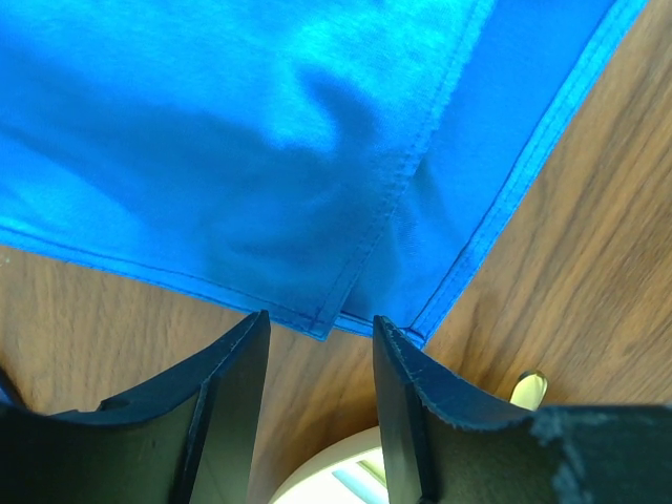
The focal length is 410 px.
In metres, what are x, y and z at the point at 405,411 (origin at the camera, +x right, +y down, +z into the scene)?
(0.012, 0.029, 0.075)

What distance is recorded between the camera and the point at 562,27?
0.12 meters

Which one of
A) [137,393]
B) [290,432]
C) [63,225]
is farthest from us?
[290,432]

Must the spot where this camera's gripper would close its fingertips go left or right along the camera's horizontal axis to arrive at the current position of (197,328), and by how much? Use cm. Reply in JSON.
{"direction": "left", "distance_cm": 5.1}

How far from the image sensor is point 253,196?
137 millimetres

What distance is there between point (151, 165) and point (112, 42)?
35 millimetres

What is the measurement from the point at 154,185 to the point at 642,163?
0.16 metres

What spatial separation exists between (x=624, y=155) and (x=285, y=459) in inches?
7.98

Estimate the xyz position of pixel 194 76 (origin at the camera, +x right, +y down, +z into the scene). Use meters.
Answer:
(-0.040, -0.049, 0.111)

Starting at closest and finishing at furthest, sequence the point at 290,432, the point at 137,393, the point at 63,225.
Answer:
the point at 137,393 → the point at 63,225 → the point at 290,432

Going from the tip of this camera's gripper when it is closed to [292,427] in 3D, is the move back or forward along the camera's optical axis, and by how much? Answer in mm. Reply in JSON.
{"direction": "forward", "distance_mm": 52}

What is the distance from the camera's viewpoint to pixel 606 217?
0.15 metres

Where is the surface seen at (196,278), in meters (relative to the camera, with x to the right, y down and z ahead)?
(-0.055, 0.009, 0.153)

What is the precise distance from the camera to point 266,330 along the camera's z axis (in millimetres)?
139

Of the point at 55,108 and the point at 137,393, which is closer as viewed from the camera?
the point at 137,393

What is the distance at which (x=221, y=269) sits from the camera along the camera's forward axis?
0.498 ft

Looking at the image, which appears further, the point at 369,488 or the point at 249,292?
the point at 369,488

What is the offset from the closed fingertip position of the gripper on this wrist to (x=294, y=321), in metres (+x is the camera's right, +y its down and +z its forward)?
(-0.011, 0.002, 0.014)

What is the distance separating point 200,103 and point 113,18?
0.03 meters

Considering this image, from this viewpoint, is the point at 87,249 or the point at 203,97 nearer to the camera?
the point at 203,97

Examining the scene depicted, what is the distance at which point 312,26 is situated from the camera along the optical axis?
0.359 ft

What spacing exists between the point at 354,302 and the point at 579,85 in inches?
4.16

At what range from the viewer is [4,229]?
0.14m

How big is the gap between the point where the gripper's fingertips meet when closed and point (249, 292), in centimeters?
3.1

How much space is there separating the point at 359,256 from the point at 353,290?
0.053ft

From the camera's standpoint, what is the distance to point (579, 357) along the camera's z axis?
184mm

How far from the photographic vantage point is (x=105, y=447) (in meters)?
0.05
